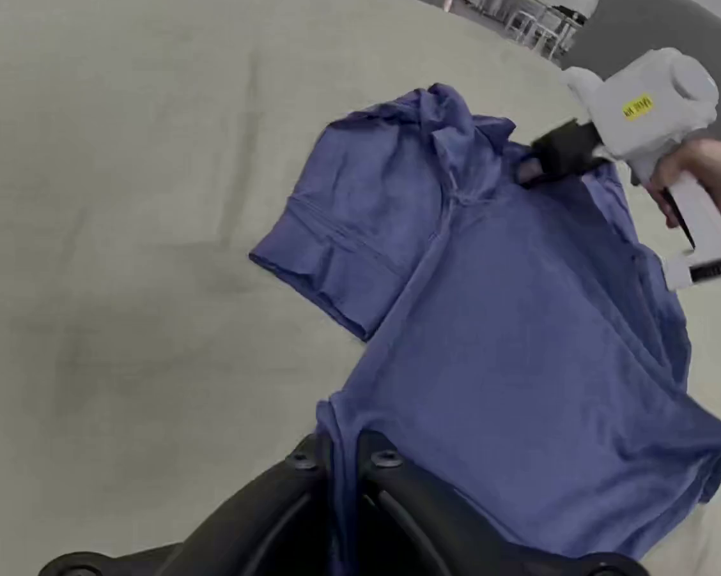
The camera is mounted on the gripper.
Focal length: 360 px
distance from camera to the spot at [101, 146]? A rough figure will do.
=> 21 cm
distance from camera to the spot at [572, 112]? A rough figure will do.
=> 65 cm
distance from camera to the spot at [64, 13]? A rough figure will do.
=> 29 cm
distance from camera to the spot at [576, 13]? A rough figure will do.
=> 378 cm
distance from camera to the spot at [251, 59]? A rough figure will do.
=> 32 cm
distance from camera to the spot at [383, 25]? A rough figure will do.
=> 53 cm
